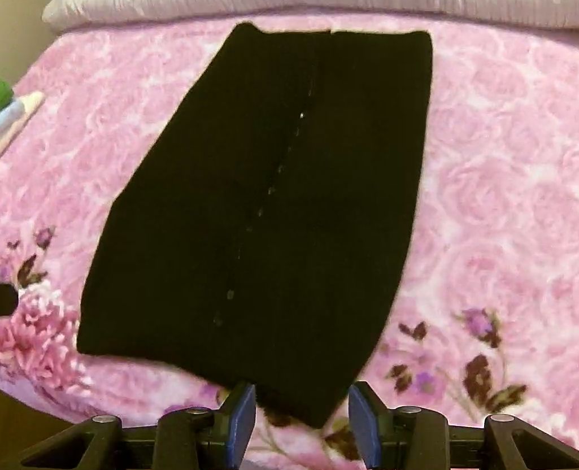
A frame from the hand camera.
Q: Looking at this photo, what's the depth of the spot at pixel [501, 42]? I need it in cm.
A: 69.4 cm
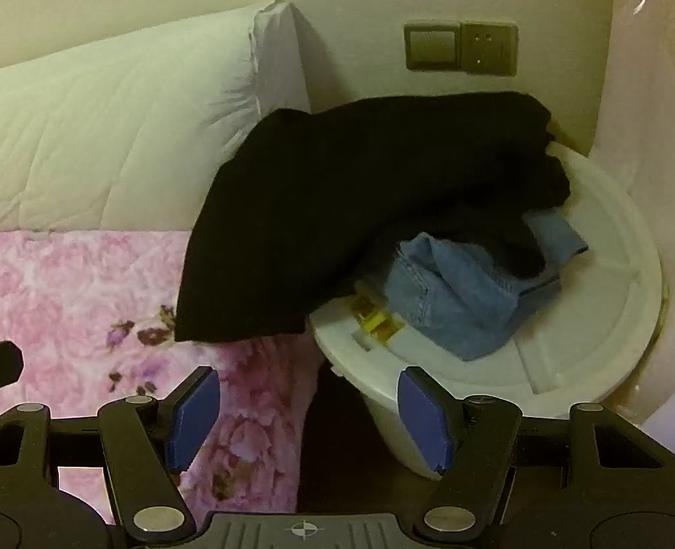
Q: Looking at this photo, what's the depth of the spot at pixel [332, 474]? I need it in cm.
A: 87.3 cm
